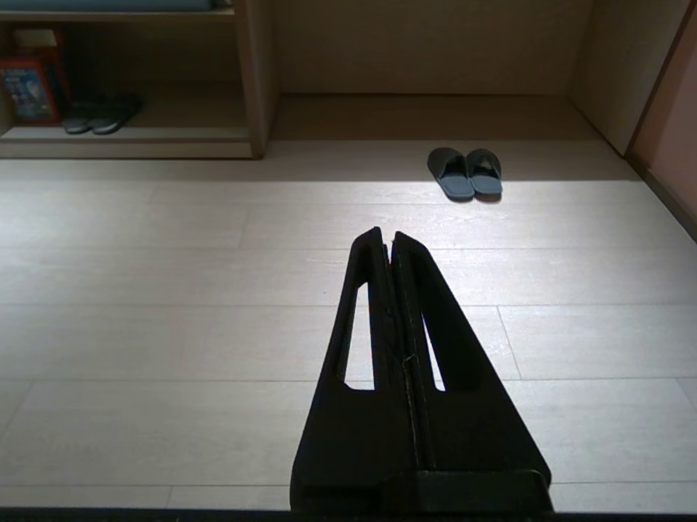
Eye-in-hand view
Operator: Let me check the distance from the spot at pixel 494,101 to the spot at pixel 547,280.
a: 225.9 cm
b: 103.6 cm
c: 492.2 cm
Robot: b
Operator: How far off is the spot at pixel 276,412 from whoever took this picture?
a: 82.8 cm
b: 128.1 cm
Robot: a
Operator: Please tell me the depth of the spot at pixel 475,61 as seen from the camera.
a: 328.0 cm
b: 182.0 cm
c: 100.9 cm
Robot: b
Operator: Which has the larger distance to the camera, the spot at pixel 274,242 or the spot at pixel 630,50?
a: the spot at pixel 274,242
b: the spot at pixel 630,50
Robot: b
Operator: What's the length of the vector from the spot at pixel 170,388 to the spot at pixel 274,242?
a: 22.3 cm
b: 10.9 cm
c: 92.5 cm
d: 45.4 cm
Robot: d
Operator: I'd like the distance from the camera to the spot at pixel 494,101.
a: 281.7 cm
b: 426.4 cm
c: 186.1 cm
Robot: c
